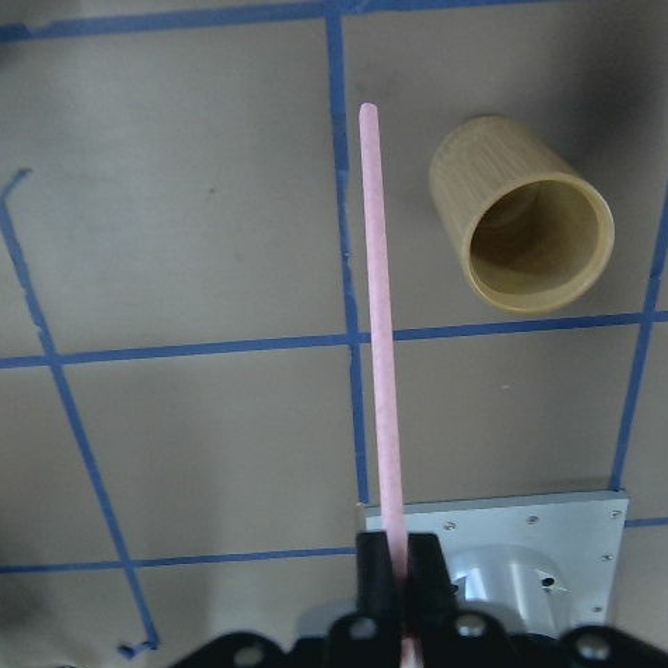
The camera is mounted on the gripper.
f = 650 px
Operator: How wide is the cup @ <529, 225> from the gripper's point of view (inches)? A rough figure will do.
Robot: 3 inches
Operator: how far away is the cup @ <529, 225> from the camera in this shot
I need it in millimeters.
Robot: 444 millimeters
